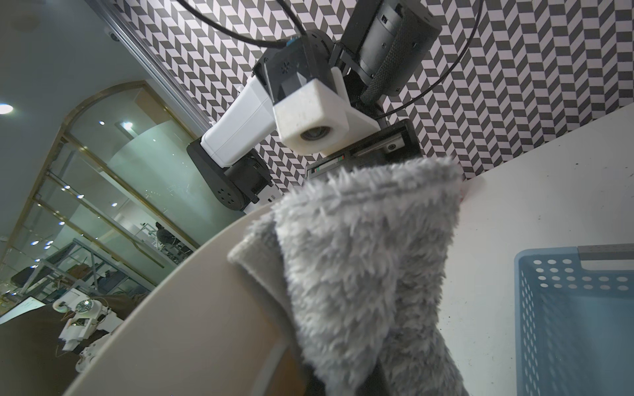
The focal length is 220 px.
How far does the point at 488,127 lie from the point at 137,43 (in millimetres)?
914

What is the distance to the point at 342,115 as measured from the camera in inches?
4.58

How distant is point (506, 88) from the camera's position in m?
0.496

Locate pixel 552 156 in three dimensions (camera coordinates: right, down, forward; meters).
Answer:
(0.494, -0.097, 0.484)

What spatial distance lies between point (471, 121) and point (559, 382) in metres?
0.493

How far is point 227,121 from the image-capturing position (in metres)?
0.329

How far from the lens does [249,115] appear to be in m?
0.306

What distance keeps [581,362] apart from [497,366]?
0.086 m

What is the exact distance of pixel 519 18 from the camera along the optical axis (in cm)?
42.9

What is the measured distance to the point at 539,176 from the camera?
1.552 ft

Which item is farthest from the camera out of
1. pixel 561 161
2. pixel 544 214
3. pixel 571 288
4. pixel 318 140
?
pixel 561 161

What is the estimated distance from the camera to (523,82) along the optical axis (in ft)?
1.585

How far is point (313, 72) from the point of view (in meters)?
0.108

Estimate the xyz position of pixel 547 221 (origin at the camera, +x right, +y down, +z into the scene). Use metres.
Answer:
(0.391, 0.029, 0.393)

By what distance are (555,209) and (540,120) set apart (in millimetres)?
235

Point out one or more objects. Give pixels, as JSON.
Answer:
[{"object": "grey cloth", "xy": [360, 274]}]

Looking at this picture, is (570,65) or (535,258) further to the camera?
(570,65)
